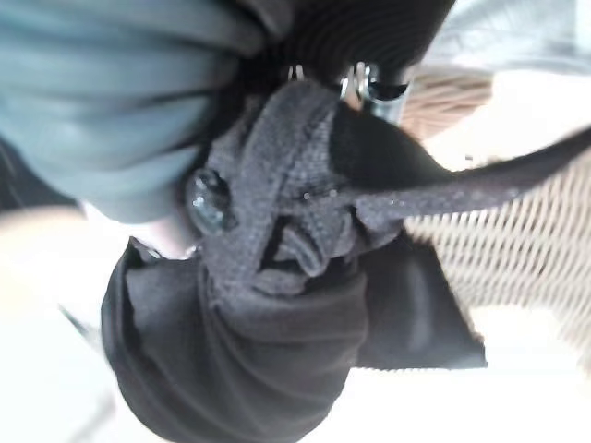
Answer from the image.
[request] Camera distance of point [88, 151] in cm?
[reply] 8.4
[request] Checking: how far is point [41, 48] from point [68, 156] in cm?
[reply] 3.0
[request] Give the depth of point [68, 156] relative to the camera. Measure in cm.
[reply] 8.6
